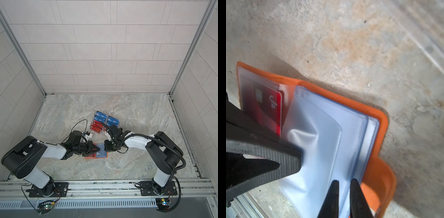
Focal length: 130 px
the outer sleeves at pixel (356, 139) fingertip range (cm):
3.4
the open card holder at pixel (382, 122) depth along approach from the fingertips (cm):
1.2
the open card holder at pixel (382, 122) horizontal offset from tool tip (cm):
right 2.7
